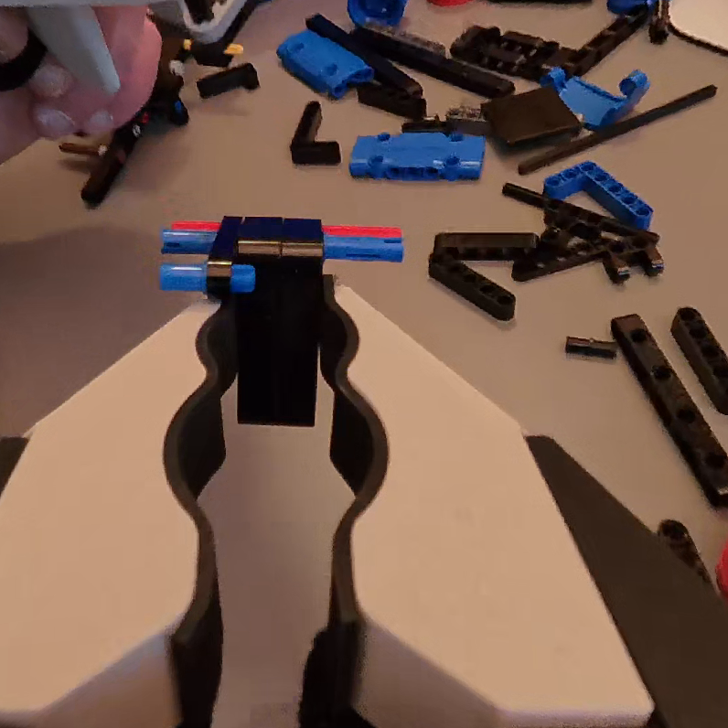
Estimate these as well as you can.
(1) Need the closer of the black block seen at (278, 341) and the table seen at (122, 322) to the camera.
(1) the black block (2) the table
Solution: (1)
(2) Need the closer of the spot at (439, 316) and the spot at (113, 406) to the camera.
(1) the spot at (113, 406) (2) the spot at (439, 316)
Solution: (1)
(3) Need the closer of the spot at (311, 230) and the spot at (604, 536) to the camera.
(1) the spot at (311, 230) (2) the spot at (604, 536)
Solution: (2)
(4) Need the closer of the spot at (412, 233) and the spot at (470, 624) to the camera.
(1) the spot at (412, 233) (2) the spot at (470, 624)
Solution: (2)
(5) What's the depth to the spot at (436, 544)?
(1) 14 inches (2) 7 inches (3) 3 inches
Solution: (3)
